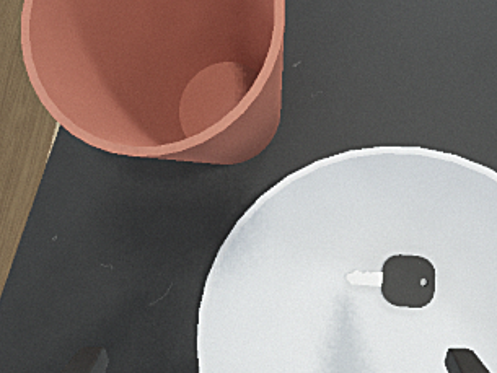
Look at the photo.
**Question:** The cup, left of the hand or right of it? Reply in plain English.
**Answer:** For the cup, it's left.

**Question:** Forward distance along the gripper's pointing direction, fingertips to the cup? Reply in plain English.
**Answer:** 12.5 cm more.

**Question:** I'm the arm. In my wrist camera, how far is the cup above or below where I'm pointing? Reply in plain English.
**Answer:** Should be 7.4 cm up.

